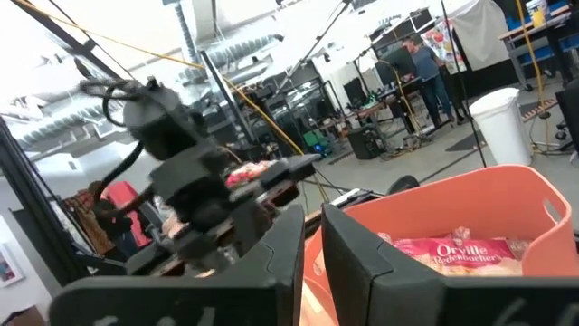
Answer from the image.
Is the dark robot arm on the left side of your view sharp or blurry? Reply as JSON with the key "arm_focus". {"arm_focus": "blurry"}
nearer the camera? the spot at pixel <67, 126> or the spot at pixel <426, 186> spot at pixel <426, 186>
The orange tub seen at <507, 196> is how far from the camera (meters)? 0.36
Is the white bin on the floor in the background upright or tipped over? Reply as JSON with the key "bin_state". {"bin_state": "upright"}
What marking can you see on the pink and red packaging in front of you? It has white lettering that includes the word "Orville".
